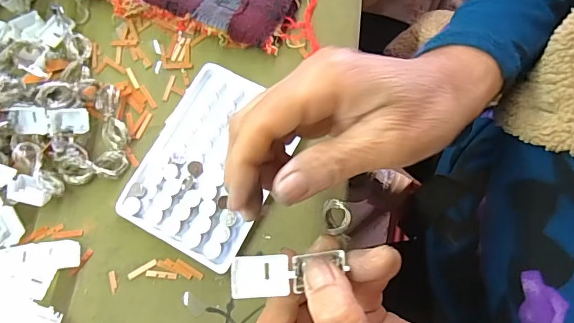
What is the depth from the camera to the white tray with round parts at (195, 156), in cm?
31.4
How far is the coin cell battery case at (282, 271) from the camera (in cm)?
21.0
